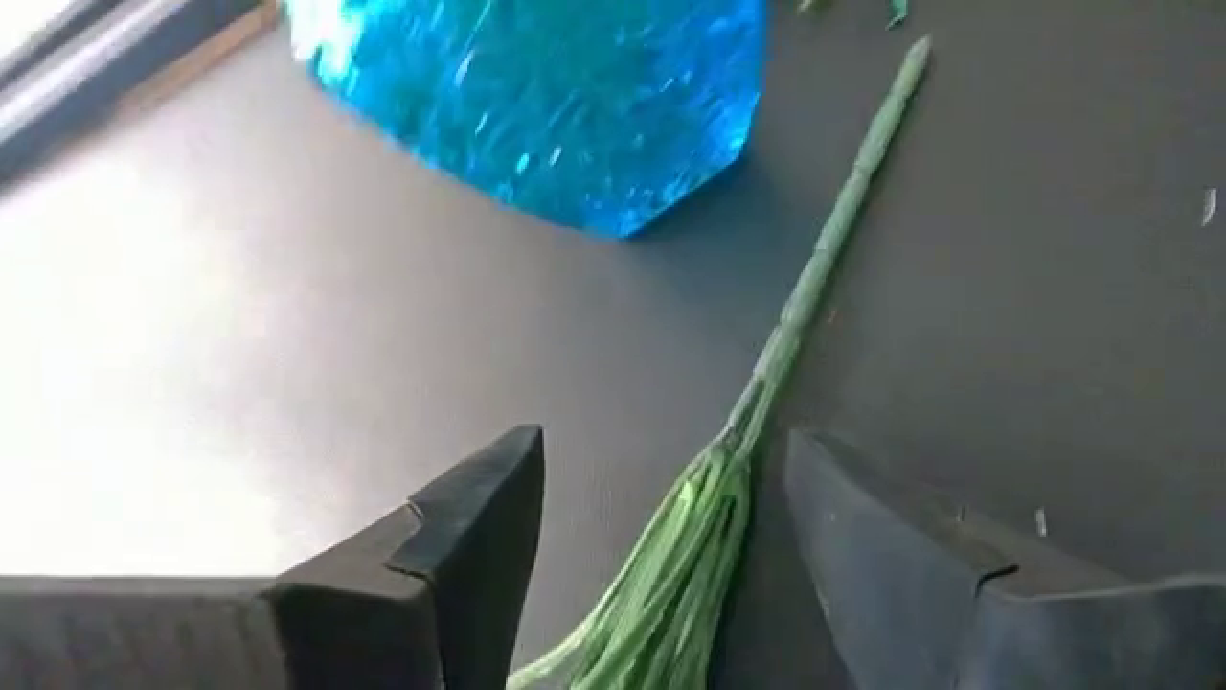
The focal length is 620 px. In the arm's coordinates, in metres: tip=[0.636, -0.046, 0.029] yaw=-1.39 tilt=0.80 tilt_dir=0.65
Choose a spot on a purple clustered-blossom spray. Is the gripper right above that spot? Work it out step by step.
Purple clustered-blossom spray: at (757, 414)
Spot straight below the gripper: (725, 481)
Error right in the image: about 0.007 m
Error up in the image: about 0.015 m
Image right, in the arm's axes = (cos(yaw), sin(yaw)) = (cos(-1.39), sin(-1.39)) = (0.180, -0.984)
Image up, in the arm's axes = (-sin(yaw), cos(yaw)) = (0.984, 0.180)
Move = error right * image right + error up * image up = 0.007 * (0.180, -0.984) + 0.015 * (0.984, 0.180) = (0.016, -0.004) m
New position = tip + move = (0.636, -0.046) + (0.016, -0.004) = (0.652, -0.050) m
Length of the move = sqrt(0.016^2 + (-0.004)^2) = 0.016 m
Lined up (within 0.02 m)? 0.016 < 0.02, so yes
